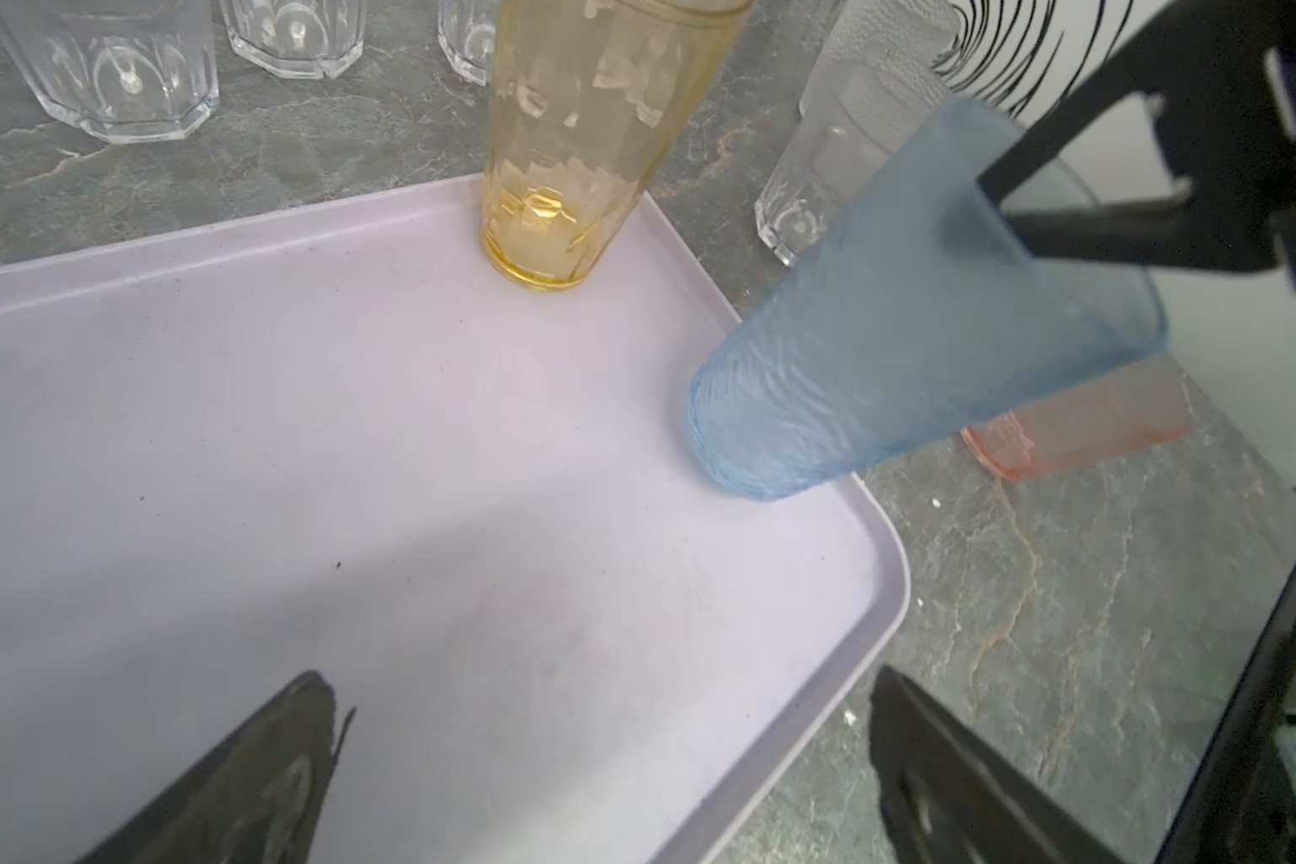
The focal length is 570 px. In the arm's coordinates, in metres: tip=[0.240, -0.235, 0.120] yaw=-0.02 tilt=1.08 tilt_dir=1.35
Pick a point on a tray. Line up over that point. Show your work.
Tray: pixel (177, 467)
Spot straight below the gripper: (475, 734)
Offset right in the image: about -0.107 m
Offset up in the image: about 0.071 m
Image right, in the arm's axes = (cos(yaw), sin(yaw)) = (cos(-0.02), sin(-0.02)) = (1.000, -0.020)
Image up, in the arm's axes = (-sin(yaw), cos(yaw)) = (0.020, 1.000)
Move = offset right * image right + offset up * image up = -0.107 * (1.000, -0.020) + 0.071 * (0.020, 1.000) = (-0.106, 0.073) m
Target = tip + move = (0.240, -0.235) + (-0.106, 0.073) = (0.134, -0.162) m
Distance to move = sqrt((-0.106)^2 + 0.073^2) = 0.129 m
Lined up before moving (within 0.02 m)? 0.129 >= 0.02, so no
